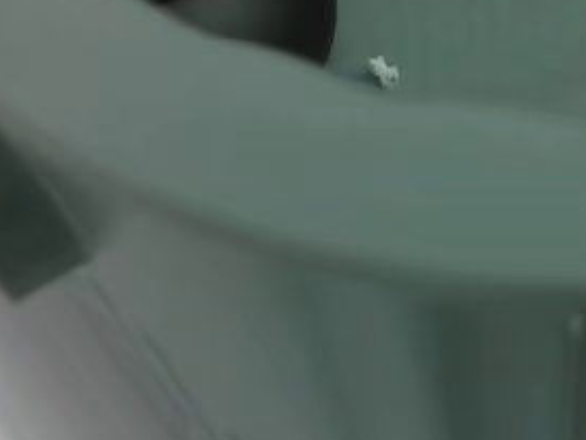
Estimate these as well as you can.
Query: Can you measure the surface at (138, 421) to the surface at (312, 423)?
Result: around 167 mm
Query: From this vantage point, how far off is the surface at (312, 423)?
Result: around 110 mm
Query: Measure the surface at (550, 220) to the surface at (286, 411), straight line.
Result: around 55 mm
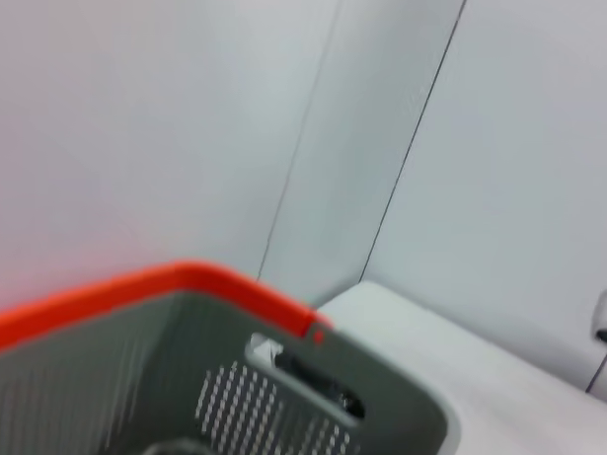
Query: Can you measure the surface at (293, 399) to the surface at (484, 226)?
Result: around 539 mm
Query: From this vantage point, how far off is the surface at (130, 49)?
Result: around 385 mm
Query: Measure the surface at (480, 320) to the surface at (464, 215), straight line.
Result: around 171 mm
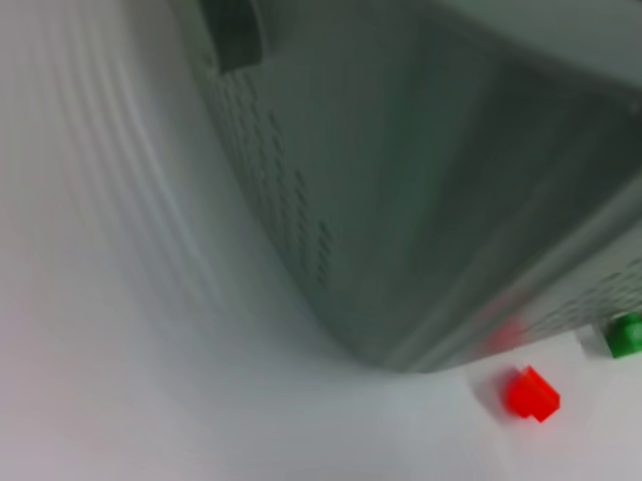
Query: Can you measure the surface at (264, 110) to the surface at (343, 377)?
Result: around 124 mm
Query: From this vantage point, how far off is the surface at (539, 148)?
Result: around 71 mm
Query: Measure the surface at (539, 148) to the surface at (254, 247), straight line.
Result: around 185 mm
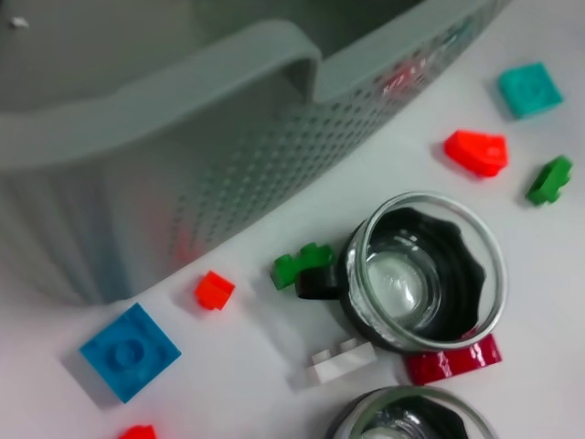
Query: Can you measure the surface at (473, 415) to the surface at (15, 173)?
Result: around 230 mm
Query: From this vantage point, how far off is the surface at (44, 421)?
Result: around 244 mm
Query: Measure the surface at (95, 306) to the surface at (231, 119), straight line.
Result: around 166 mm
